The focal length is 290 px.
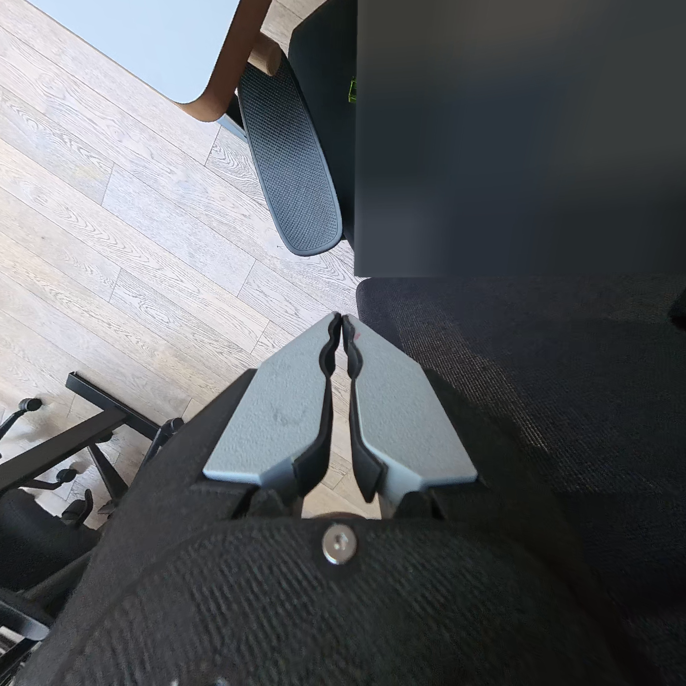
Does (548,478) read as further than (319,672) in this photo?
Yes

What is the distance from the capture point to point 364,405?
82 millimetres

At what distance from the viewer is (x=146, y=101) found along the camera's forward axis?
0.953 meters

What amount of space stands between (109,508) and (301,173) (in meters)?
1.593

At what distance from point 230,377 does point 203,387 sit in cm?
13.6

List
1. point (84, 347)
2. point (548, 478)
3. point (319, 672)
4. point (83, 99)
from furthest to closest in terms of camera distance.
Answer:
point (84, 347) > point (83, 99) > point (548, 478) > point (319, 672)

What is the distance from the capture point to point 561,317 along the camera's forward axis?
0.630ft

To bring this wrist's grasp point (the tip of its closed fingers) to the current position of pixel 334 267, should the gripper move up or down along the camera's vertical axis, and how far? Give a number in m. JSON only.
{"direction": "up", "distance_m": 0.252}

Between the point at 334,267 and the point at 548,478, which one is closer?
the point at 548,478

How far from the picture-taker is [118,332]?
3.952ft

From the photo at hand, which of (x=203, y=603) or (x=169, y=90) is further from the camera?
(x=169, y=90)

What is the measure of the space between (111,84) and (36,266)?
0.760 metres

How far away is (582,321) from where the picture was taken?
183mm

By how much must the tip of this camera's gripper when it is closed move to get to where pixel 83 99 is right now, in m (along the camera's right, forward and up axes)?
(-0.882, 0.827, 0.812)

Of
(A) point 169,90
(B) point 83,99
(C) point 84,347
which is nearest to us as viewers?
(A) point 169,90

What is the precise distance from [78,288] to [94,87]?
712 mm

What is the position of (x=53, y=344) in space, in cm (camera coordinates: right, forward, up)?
(-127.6, 126.8, -0.6)

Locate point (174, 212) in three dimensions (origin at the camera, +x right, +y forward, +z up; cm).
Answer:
(-60.9, 103.9, 47.3)

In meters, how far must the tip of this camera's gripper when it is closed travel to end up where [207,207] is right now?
1.093

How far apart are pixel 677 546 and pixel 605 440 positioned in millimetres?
38

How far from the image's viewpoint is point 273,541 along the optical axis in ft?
0.164

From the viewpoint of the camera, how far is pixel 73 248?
1.132 metres

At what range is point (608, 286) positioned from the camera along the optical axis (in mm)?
204

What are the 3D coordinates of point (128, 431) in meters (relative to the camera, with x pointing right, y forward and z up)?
(-0.989, 1.328, -0.406)

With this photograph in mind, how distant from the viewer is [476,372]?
0.566 feet

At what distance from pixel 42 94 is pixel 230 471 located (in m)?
1.635

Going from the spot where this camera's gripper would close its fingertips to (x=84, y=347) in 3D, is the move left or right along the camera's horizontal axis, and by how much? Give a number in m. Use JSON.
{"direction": "left", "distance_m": 1.121}
